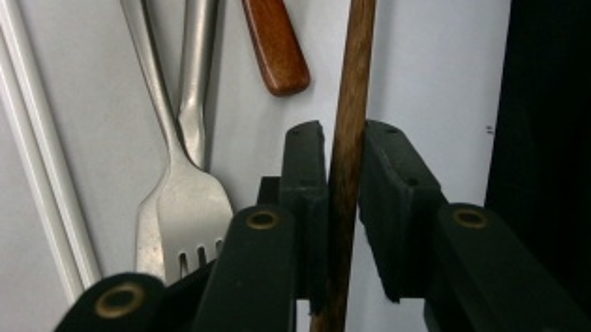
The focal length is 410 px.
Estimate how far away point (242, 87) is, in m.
0.144
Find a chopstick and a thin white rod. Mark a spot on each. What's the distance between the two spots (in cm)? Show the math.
Chopstick: at (25, 113), depth ≈ 13.9 cm
Thin white rod: at (72, 278), depth ≈ 12.7 cm
Offset in the image plane ≈ 5.7 cm
Depth offset = 13.9 - 12.7 = 1.2 cm
Distance = sqrt(offset in the image plane^2 + depth offset^2) = sqrt(5.7^2 + 1.2^2) = 5.8 cm
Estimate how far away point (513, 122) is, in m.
0.190
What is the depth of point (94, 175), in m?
0.135
